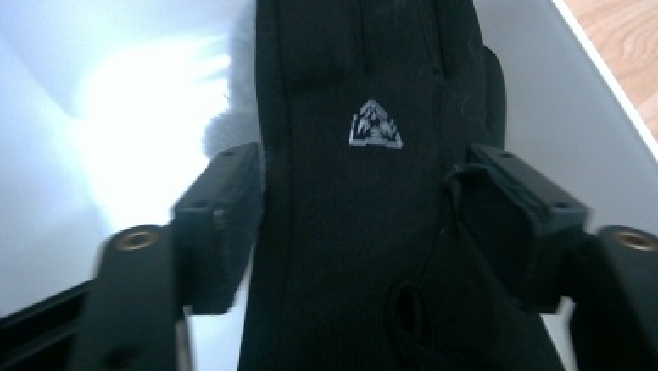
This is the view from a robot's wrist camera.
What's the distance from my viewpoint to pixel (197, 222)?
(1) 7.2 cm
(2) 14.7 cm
(1)
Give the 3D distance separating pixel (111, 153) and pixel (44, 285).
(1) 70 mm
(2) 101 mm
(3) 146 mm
(1)
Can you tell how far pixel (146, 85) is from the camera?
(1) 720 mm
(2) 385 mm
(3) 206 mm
(3)
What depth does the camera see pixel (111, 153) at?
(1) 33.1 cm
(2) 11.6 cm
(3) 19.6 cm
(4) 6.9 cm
(3)
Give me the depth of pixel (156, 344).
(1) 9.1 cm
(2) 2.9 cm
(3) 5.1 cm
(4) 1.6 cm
(3)
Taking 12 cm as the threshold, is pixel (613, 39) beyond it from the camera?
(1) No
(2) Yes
(2)
